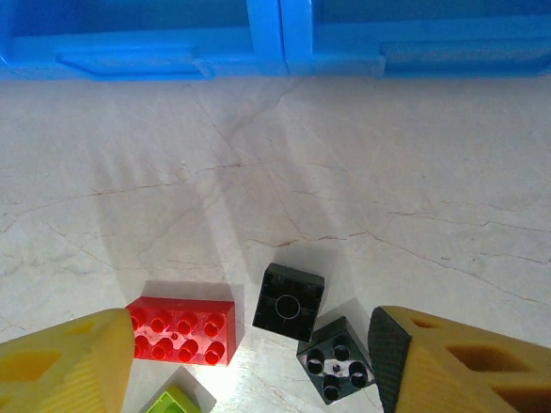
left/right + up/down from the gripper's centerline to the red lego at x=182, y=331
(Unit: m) Left by 0.037 metres; down by 0.092 metres
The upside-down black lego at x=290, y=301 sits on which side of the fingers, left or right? Right
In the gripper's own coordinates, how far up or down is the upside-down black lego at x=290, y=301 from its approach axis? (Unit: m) Down by 0.067 metres
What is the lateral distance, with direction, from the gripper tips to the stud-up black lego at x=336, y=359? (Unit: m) Right by 0.046 metres
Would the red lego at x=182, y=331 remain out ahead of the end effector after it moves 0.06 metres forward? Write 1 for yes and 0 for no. 1
